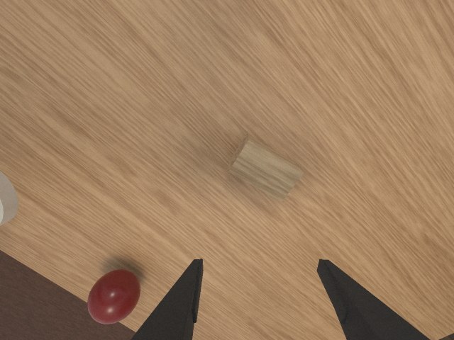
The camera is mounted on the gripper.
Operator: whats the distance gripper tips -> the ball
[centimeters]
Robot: 18.6 cm
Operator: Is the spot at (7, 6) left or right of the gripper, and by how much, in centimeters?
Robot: left: 21.1 cm
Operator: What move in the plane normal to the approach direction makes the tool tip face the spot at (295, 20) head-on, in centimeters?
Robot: right: 3.3 cm, up: 16.6 cm
